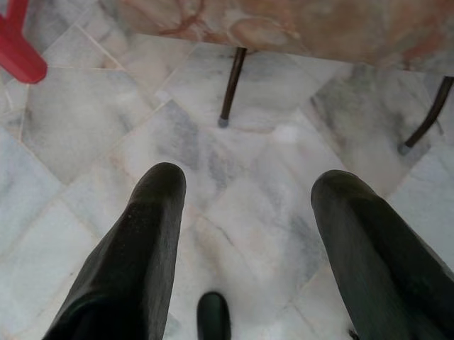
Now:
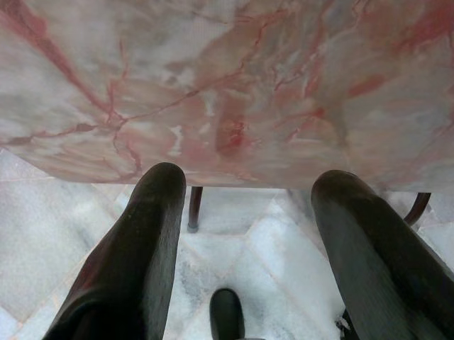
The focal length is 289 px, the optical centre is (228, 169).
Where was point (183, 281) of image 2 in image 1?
[211, 167]
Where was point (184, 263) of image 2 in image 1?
[213, 152]
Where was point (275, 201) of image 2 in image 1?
[300, 110]
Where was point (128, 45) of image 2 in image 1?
out of view
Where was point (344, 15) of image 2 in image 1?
out of view
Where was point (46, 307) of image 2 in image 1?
[86, 174]
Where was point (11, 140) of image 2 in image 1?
out of view
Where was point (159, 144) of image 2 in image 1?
out of view
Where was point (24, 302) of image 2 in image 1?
[68, 168]
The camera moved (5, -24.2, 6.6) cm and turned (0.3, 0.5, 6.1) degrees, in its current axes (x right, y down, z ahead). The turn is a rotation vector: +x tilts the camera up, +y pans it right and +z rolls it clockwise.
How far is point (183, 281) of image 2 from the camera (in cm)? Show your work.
Same point in image 1: (211, 167)
Lens distortion: small
With the camera's turn undone = (211, 167) rotated by (-0.3, -0.5, -6.1) degrees = (208, 170)
Disparity in y = 170 - 281 = -111 px
Pixels from centre = 170 - 169 = 1 px
Depth = (focal length × move down - pixels from centre × move ahead) / disparity = (289 × (-24.2) - 1 × 6.6) / (-111) = (-6993.8 - 6.6) / (-111) = -7000.4 / (-111) = 63.1 cm
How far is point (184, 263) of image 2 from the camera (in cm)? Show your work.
Same point in image 1: (213, 152)
Lens distortion: small
With the camera's turn undone = (213, 152) rotated by (-0.3, -0.5, -6.1) degrees = (209, 155)
Disparity in y = 155 - 263 = -108 px
Pixels from centre = 155 - 169 = -14 px
Depth = (focal length × move down - pixels from centre × move ahead) / disparity = (289 × (-24.2) - (-14) × 6.6) / (-108) = (-6993.8 - (-92.4)) / (-108) = -6901.4 / (-108) = 63.9 cm
